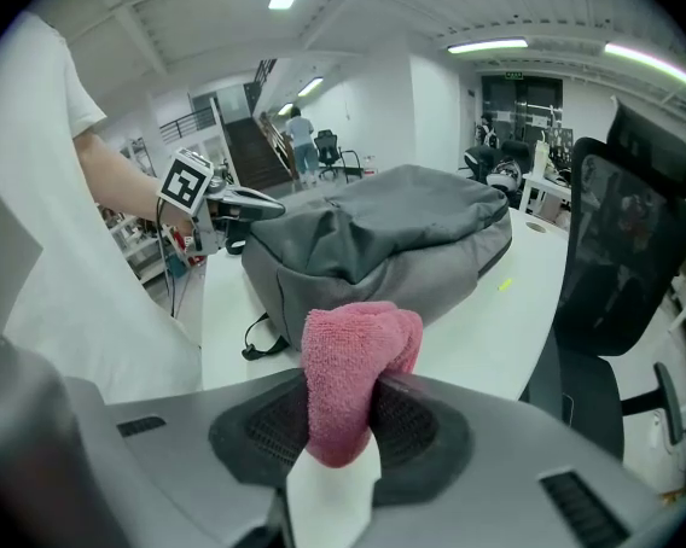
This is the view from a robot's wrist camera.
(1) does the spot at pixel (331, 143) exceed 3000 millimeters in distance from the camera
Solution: Yes.
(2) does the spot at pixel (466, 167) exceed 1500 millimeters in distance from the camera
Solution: Yes.
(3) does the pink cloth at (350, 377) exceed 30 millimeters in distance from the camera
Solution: Yes.
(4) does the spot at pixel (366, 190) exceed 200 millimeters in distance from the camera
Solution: Yes.
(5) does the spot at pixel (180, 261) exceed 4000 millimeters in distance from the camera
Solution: No.
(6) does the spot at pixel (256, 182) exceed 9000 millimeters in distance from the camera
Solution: No.
